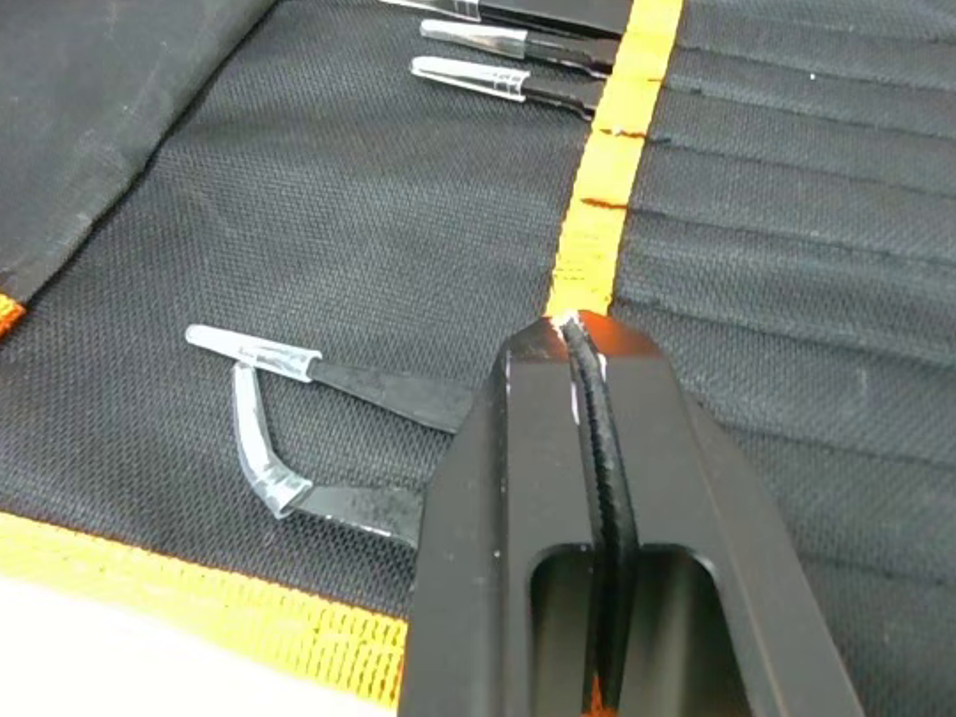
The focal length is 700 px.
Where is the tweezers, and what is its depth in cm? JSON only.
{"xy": [567, 15], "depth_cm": 14.3}
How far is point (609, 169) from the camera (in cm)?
12.1
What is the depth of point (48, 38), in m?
0.14
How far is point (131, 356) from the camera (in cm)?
10.8
